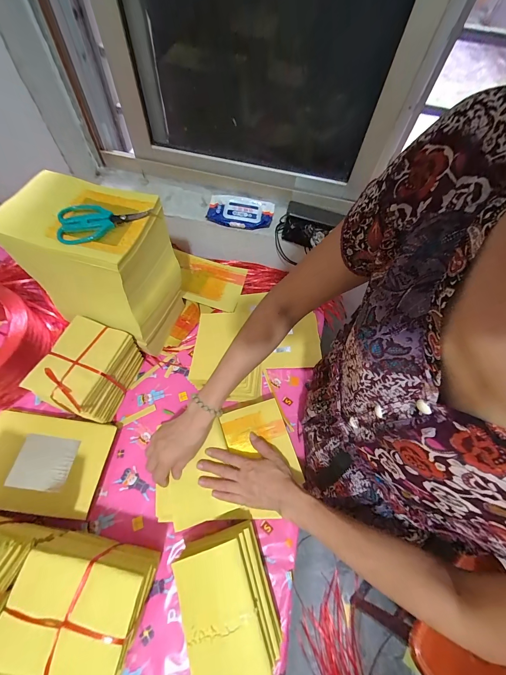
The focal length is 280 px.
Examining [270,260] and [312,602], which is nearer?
[270,260]

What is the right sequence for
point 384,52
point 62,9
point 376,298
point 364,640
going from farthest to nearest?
point 364,640, point 384,52, point 62,9, point 376,298

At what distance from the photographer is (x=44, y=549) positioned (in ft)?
1.290

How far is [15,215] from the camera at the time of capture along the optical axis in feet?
1.453

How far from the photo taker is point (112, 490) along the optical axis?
545 millimetres

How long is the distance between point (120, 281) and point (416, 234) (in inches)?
16.40

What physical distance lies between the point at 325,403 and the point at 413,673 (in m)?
1.247

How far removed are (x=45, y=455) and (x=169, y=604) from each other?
345 millimetres

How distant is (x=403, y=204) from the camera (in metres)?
0.238

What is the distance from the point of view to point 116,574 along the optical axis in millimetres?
382

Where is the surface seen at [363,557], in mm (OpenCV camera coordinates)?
(130, 257, 327)

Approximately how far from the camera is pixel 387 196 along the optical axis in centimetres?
25.0

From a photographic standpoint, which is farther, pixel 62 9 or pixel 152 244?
pixel 62 9

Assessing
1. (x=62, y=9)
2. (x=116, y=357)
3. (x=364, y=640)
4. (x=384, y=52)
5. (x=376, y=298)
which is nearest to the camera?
(x=376, y=298)

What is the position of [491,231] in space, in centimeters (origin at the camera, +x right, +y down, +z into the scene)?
(15.7, -7.0, 18.3)

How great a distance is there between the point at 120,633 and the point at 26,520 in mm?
267

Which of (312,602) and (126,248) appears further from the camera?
(312,602)

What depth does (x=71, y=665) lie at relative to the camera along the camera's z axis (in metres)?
0.347

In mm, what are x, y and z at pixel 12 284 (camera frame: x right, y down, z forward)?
(-614, -135, 712)

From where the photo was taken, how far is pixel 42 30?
0.631m

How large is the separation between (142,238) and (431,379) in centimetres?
46.2

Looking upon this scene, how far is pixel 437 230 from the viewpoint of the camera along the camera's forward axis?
0.694 ft

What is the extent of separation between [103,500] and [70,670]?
224mm
